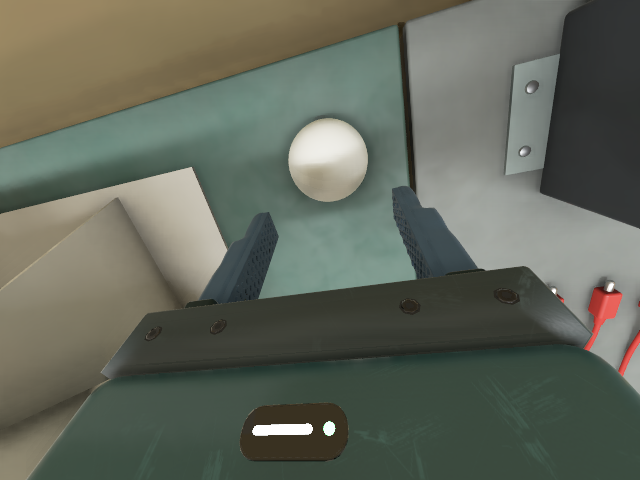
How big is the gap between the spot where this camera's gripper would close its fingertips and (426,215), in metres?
0.060

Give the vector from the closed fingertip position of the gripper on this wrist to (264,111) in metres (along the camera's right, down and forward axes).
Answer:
(-0.049, -0.080, 0.030)

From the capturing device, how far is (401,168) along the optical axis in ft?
0.620

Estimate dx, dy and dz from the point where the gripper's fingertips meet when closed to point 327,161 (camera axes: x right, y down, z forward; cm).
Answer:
(-0.2, -3.3, 0.0)

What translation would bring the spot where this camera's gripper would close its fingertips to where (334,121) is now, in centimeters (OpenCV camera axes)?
(0.3, -6.1, 0.7)

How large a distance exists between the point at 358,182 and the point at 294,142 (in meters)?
0.052

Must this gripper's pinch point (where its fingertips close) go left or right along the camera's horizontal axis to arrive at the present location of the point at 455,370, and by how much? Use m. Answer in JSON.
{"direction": "right", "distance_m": 0.018}

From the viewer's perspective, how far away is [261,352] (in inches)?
2.23

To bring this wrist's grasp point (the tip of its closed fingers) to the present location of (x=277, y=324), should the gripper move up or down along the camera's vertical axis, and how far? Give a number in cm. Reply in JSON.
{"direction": "down", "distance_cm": 3.8}

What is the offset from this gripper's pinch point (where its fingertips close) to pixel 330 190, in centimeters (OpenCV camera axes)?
(0.0, -1.7, 1.2)

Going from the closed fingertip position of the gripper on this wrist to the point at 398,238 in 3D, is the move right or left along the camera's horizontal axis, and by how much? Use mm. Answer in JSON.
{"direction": "right", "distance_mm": 62}

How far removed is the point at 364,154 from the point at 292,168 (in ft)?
0.163

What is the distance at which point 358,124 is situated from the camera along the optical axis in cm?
17.9

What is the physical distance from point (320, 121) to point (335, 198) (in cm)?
5.1

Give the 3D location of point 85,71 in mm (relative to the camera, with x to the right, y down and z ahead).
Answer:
(-158, -113, 163)

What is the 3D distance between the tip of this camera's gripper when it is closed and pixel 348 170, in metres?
0.031

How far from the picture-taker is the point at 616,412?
3.5 centimetres

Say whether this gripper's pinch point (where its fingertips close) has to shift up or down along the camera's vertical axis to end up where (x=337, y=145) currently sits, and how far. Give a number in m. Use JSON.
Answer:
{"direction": "up", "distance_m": 0.043}

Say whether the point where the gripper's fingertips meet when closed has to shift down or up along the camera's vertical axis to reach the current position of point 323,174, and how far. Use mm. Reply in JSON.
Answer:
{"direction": "up", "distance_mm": 26}

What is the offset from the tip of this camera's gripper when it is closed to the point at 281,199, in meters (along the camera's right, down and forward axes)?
(-0.040, -0.019, 0.058)
